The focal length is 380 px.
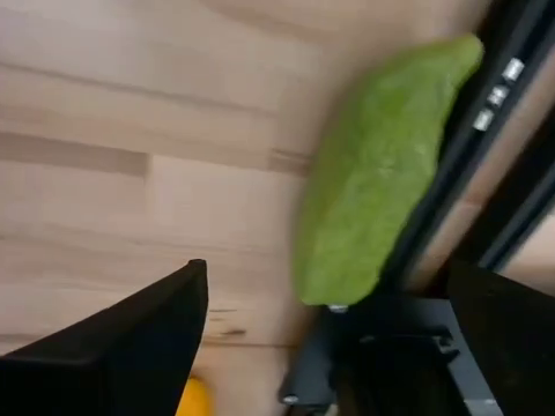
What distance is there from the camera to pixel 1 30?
133 millimetres

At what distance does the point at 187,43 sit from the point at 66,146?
0.068 meters

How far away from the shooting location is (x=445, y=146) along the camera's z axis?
0.508 feet

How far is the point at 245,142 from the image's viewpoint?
16.6 centimetres

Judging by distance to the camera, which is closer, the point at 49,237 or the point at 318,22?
the point at 318,22

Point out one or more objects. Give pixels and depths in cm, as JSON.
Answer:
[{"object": "long green vegetable", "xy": [377, 173], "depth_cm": 13.8}]

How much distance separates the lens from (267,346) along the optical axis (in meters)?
0.263

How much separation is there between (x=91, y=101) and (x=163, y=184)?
0.045 m

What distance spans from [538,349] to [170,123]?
0.144 metres

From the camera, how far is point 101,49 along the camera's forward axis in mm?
139

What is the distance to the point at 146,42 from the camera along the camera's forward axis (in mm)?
139

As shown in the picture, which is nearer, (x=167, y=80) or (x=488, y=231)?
(x=167, y=80)

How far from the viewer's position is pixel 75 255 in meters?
0.197

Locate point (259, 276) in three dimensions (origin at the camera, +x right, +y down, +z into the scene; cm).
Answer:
(-1.0, 4.0, 21.9)

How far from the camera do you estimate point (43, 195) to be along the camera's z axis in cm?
17.3

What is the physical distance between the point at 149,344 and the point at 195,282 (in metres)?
0.024

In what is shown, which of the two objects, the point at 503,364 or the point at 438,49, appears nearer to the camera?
the point at 503,364

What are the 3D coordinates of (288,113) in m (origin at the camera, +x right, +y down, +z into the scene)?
(0.005, -0.040, 0.160)
